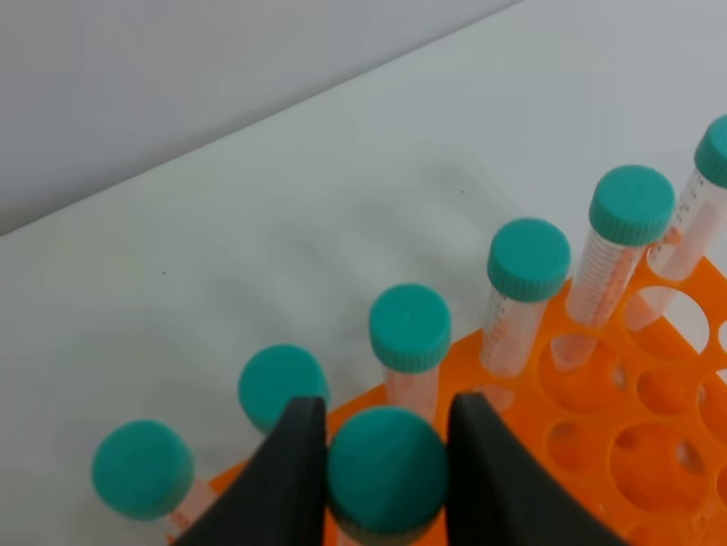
quick q: the point at column 165, row 127 under 70 cm from the cam? Answer yes or no.
yes

Is the teal-green screw cap at column 386, row 472 farther from the camera than the point at column 86, row 389, or is it the other way around?
the point at column 86, row 389

